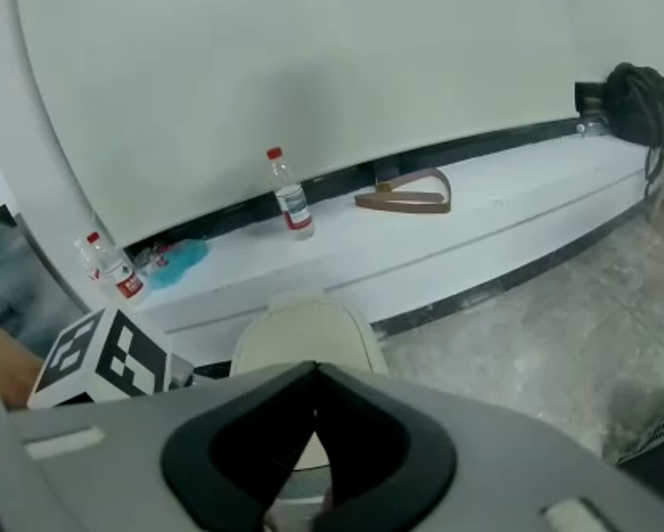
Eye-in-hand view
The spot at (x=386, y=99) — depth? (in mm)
528 millimeters.
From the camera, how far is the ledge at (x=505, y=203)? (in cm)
53.4 centimeters.
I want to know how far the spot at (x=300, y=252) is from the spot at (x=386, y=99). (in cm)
44.9 centimeters.
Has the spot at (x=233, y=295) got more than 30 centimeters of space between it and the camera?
Yes.
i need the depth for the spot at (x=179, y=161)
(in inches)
20.8 inches.
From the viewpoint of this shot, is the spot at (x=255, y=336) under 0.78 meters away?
Yes.
